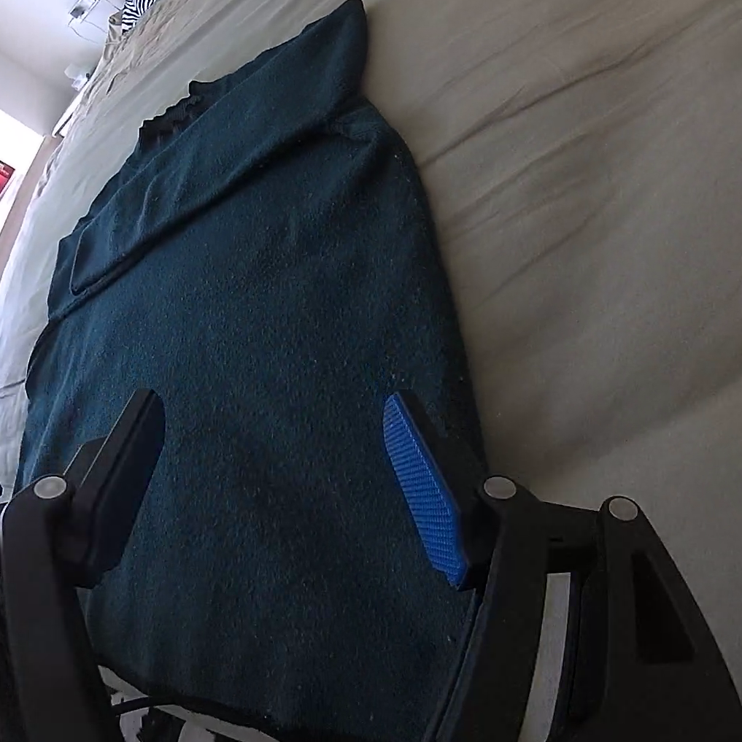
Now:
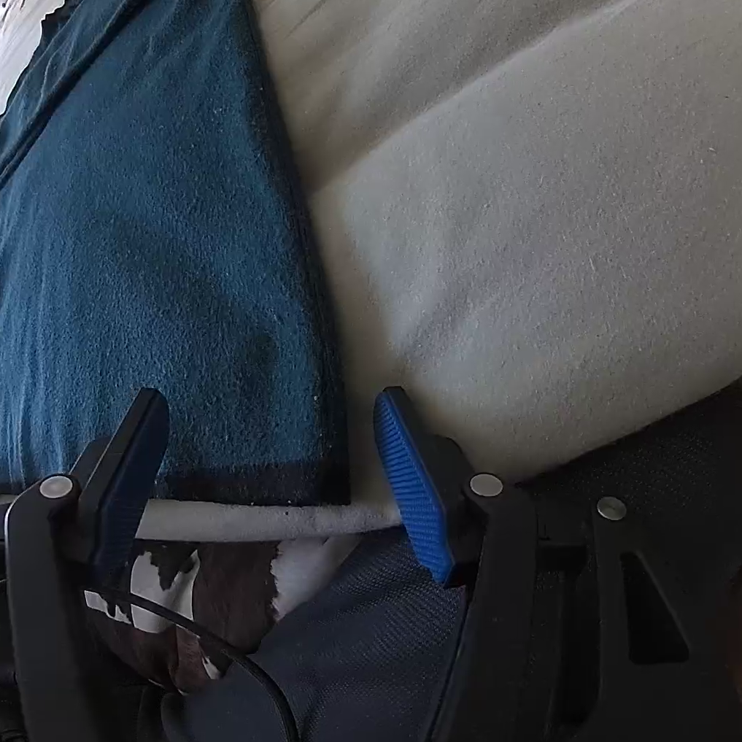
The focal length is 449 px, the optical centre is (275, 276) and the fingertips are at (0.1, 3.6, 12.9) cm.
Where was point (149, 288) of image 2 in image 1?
[288, 546]
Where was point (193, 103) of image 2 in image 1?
[362, 351]
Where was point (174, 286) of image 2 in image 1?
[320, 557]
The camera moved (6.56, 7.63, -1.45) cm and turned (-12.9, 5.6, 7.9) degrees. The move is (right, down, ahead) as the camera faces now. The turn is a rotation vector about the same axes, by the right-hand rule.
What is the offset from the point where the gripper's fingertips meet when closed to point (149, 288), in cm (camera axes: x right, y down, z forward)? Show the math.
Match in image 1: (288, 546)
Lens distortion: too large to triangulate
Depth ≈ 22.2 cm
Right of the camera ≈ -6.4 cm
Down from the camera ≈ 0.6 cm
Offset = (right, down, depth) - fingertips = (-6.4, 0.6, 22.2) - (0.1, 3.6, 12.9) = (-6.5, -3.0, 9.3) cm
Would the fingertips close on that exact spot? no
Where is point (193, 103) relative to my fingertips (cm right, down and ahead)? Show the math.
Match in image 1: (362, 351)
Lens distortion: too large to triangulate
Depth ≈ 22.9 cm
Right of the camera ≈ -4.4 cm
Down from the camera ≈ -9.4 cm
Offset = (right, down, depth) - fingertips = (-4.4, -9.4, 22.9) - (0.1, 3.6, 12.9) = (-4.5, -13.0, 10.0) cm
Would the fingertips close on that exact spot? no
